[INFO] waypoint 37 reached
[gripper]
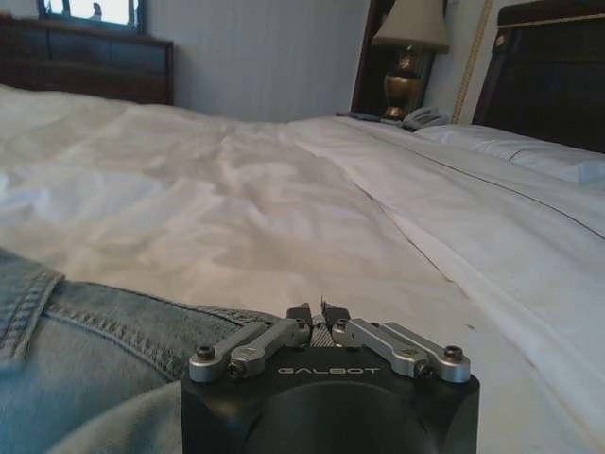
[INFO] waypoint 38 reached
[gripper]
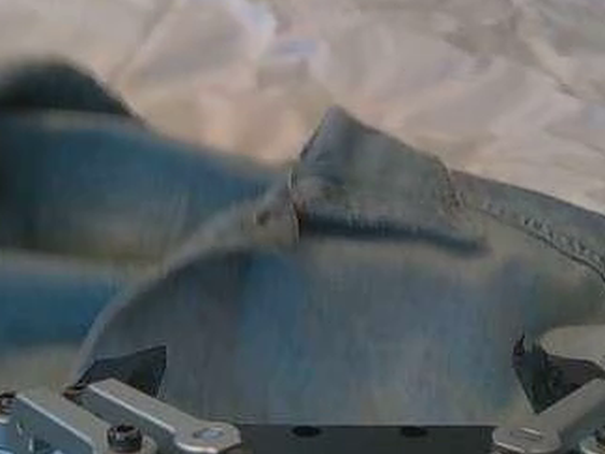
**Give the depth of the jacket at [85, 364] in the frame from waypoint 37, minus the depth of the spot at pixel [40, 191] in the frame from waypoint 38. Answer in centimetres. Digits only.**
-14

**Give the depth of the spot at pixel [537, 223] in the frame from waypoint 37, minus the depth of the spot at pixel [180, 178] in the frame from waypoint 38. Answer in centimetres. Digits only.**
11

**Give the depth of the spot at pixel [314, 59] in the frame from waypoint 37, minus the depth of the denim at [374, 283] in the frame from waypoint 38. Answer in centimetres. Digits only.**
299

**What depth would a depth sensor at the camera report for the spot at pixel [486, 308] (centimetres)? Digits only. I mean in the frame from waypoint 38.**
30

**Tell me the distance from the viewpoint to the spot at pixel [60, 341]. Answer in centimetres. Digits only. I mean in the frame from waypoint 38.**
29

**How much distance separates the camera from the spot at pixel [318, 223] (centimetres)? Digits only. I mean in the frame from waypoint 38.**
32

